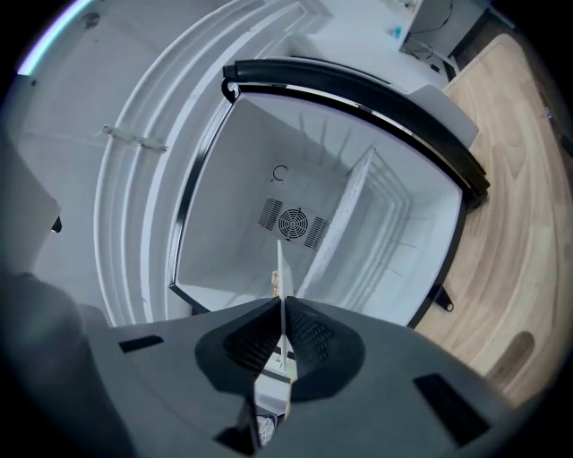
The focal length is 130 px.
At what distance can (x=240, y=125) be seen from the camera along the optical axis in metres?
0.197

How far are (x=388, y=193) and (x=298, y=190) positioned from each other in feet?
0.770

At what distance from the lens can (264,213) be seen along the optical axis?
0.384m

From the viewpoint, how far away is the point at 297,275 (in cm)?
38.5

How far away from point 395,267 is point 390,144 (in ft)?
0.788

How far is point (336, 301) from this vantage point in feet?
1.225

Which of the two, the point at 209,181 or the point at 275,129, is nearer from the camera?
the point at 209,181

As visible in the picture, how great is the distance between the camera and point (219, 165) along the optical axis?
0.207 metres

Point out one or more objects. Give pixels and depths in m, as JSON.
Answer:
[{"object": "shelf", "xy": [350, 215], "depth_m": 0.189}]

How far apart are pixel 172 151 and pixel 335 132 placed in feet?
3.493

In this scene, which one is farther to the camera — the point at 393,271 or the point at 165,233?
the point at 165,233

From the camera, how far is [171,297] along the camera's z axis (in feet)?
3.182

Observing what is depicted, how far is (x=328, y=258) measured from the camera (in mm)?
199

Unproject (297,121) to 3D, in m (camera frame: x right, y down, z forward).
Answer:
(0.019, -0.187, 0.191)

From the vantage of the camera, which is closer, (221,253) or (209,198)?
(209,198)

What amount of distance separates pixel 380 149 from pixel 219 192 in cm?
29.0

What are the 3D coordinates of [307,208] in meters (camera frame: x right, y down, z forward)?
(0.058, -0.062, 0.364)

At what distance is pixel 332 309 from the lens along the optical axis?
83 mm
